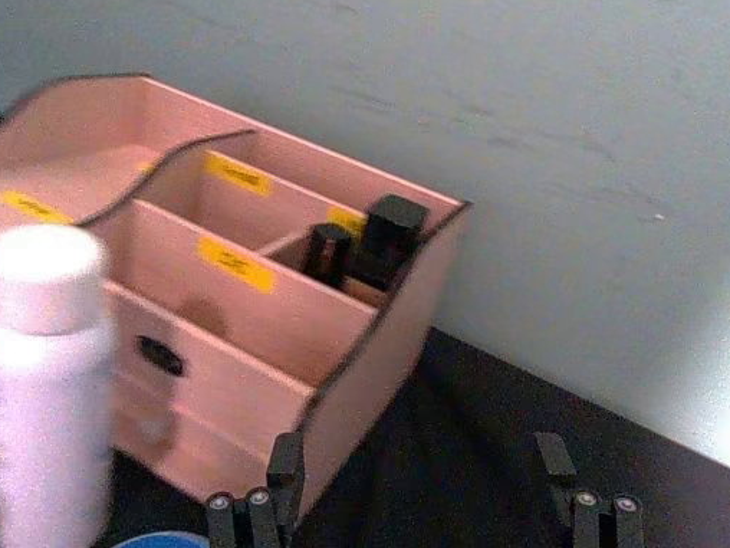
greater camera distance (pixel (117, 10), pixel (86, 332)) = pixel (117, 10)
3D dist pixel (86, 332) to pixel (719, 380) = 16.5 inches
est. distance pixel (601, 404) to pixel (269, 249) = 12.1 inches
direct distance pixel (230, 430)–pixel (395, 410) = 5.4 inches
